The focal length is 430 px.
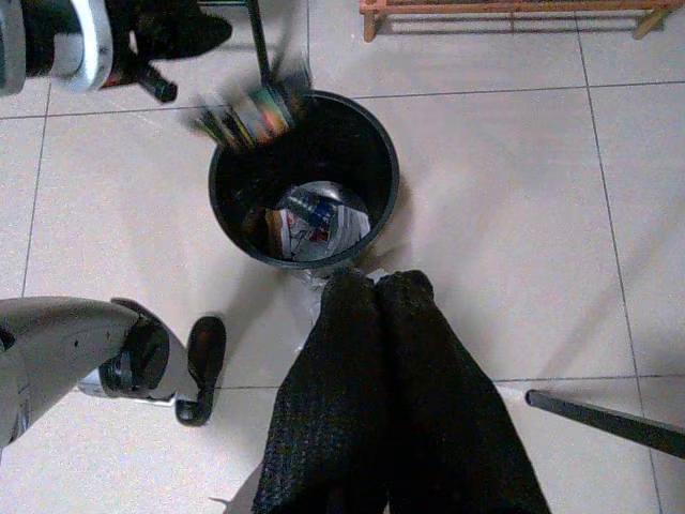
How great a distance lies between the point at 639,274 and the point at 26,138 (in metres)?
1.175

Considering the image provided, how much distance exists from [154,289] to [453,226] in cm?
54.8

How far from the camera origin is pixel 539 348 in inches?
28.95

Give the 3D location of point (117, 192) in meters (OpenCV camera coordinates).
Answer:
(-0.426, -0.113, 0.820)

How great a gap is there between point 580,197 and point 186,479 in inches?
32.75

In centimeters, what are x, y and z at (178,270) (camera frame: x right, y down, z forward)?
(-29.5, 3.3, 78.2)

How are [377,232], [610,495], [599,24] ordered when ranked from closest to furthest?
[377,232], [610,495], [599,24]

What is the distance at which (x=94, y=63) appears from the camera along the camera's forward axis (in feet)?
0.819

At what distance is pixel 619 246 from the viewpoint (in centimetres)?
76.4

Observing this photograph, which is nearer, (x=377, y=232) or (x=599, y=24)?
(x=377, y=232)

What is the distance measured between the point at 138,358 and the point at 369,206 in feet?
1.458

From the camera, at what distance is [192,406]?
0.662 m

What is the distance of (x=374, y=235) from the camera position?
0.564m

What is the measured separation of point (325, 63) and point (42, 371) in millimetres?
736

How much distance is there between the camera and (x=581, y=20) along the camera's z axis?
846mm

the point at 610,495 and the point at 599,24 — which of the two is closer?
the point at 610,495

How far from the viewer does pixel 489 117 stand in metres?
0.822

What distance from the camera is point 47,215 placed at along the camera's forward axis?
82.0 cm

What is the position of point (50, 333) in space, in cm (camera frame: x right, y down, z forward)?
(-20.8, 5.8, 30.9)

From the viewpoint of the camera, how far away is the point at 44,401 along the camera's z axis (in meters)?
0.305

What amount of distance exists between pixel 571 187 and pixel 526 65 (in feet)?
0.836

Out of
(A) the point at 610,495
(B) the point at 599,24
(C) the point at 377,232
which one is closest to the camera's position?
(C) the point at 377,232

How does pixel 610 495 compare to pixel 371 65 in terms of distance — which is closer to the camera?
pixel 610 495
